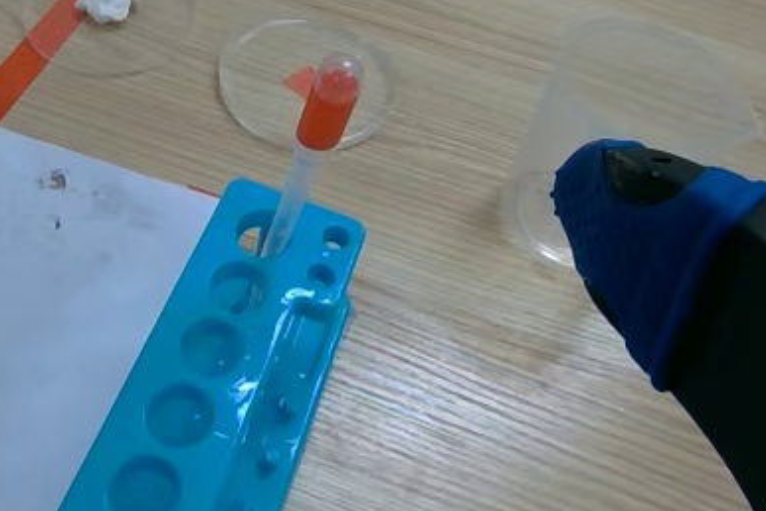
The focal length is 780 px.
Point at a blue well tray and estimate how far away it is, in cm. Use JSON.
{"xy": [171, 470], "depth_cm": 23.8}
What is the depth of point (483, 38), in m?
0.44
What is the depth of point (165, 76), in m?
0.39
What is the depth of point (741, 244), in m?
0.08
